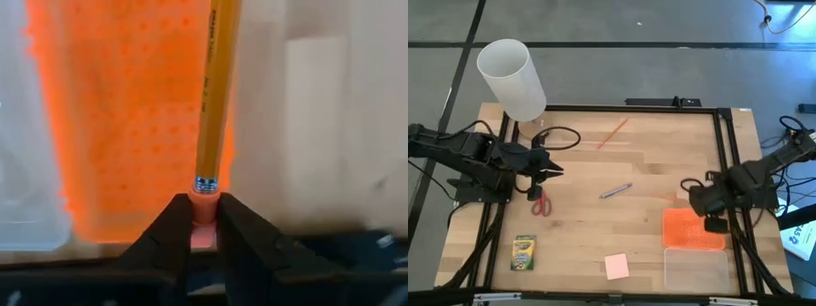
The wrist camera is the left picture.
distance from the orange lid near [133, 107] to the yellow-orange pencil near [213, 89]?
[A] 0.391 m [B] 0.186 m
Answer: B
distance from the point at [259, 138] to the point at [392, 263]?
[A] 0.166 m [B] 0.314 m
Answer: A
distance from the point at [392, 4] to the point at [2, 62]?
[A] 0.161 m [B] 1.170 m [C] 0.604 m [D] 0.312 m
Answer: D
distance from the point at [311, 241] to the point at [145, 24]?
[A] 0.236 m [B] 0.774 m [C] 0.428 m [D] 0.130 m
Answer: A
